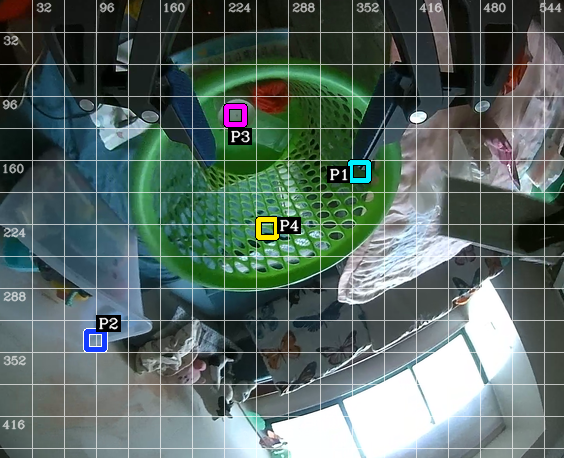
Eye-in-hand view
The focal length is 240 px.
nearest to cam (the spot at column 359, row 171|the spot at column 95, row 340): spot at column 359, row 171
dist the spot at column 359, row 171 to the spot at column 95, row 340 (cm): 73.7
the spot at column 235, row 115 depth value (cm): 29.3
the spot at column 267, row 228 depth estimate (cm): 36.9
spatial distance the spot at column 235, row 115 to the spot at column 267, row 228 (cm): 17.5
